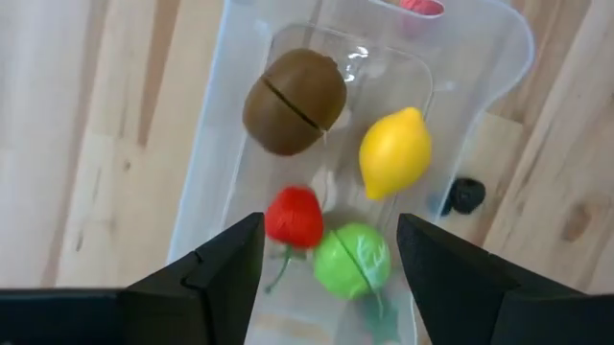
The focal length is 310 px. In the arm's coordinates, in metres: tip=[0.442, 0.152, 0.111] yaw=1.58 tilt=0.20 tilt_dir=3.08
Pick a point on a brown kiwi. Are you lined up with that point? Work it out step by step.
Brown kiwi: pixel (292, 101)
Where the gripper would land: (321, 177)
Offset right in the image ≈ -0.019 m
Offset up in the image ≈ 0.050 m
Image right, in the arm's axes = (cos(yaw), sin(yaw)) = (cos(1.58), sin(1.58)) = (-0.009, 1.000)
Image up, in the arm's axes = (-sin(yaw), cos(yaw)) = (-1.000, -0.009)
Move = offset right · image right + offset up · image up = -0.019 · (-0.009, 1.000) + 0.050 · (-1.000, -0.009) = (-0.050, -0.019) m
Goal = tip + move = (0.442, 0.152) + (-0.050, -0.019) = (0.392, 0.133) m
Length of the move = √((-0.050)² + (-0.019)²) = 0.053 m
Lined up (within 0.02 m)? 0.053 ≥ 0.02, so no
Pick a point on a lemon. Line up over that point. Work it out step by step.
Lemon: pixel (393, 151)
Where the gripper would land: (321, 177)
Offset right in the image ≈ 0.040 m
Offset up in the image ≈ 0.022 m
Image right, in the arm's axes = (cos(yaw), sin(yaw)) = (cos(1.58), sin(1.58)) = (-0.009, 1.000)
Image up, in the arm's axes = (-sin(yaw), cos(yaw)) = (-1.000, -0.009)
Move = offset right · image right + offset up · image up = 0.040 · (-0.009, 1.000) + 0.022 · (-1.000, -0.009) = (-0.022, 0.040) m
Goal = tip + move = (0.442, 0.152) + (-0.022, 0.040) = (0.420, 0.192) m
Length of the move = √((-0.022)² + 0.040²) = 0.046 m
Lined up to begin with (within 0.02 m)? 0.046 ≥ 0.02, so no
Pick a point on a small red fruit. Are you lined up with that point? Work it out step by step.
Small red fruit: pixel (294, 216)
Where the gripper would land: (321, 177)
Offset right in the image ≈ -0.019 m
Offset up in the image ≈ -0.019 m
Image right, in the arm's axes = (cos(yaw), sin(yaw)) = (cos(1.58), sin(1.58)) = (-0.009, 1.000)
Image up, in the arm's axes = (-sin(yaw), cos(yaw)) = (-1.000, -0.009)
Move = offset right · image right + offset up · image up = -0.019 · (-0.009, 1.000) + (-0.019) · (-1.000, -0.009) = (0.019, -0.019) m
Goal = tip + move = (0.442, 0.152) + (0.019, -0.019) = (0.461, 0.133) m
Length of the move = √(0.019² + (-0.019)²) = 0.027 m
Lined up (within 0.02 m)? 0.027 ≥ 0.02, so no
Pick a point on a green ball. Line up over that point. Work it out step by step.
Green ball: pixel (352, 259)
Where the gripper would land: (321, 177)
Offset right in the image ≈ 0.017 m
Offset up in the image ≈ -0.045 m
Image right, in the arm's axes = (cos(yaw), sin(yaw)) = (cos(1.58), sin(1.58)) = (-0.009, 1.000)
Image up, in the arm's axes = (-sin(yaw), cos(yaw)) = (-1.000, -0.009)
Move = offset right · image right + offset up · image up = 0.017 · (-0.009, 1.000) + (-0.045) · (-1.000, -0.009) = (0.045, 0.017) m
Goal = tip + move = (0.442, 0.152) + (0.045, 0.017) = (0.487, 0.169) m
Length of the move = √(0.045² + 0.017²) = 0.048 m
Lined up to begin with (within 0.02 m)? 0.048 ≥ 0.02, so no
